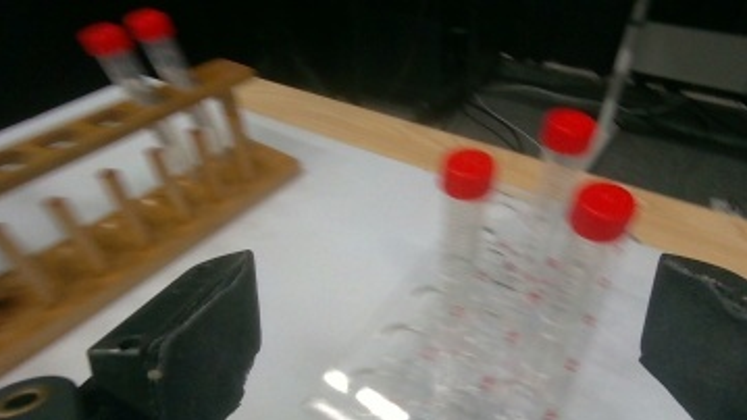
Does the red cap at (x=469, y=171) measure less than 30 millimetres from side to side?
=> yep
